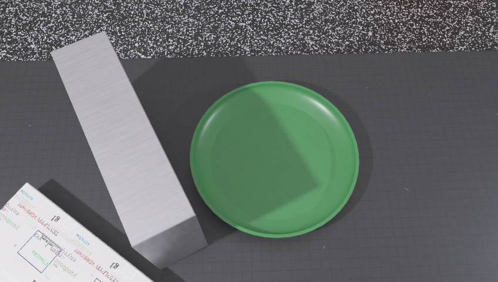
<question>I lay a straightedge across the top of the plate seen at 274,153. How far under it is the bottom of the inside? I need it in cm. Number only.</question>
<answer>1.6</answer>
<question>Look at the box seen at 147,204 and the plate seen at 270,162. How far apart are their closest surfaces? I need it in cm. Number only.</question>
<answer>1.6</answer>
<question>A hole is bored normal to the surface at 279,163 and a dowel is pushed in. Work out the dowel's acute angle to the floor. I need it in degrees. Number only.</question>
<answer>90</answer>
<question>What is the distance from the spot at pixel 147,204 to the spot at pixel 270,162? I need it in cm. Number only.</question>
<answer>19.5</answer>
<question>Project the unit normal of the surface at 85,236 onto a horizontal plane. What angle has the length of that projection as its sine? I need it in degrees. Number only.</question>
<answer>0</answer>
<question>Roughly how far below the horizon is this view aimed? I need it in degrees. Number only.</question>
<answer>66</answer>
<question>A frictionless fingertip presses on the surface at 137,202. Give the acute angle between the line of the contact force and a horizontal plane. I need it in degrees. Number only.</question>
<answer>90</answer>
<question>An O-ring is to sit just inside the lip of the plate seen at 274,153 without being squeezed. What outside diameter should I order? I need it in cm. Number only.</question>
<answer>19.4</answer>
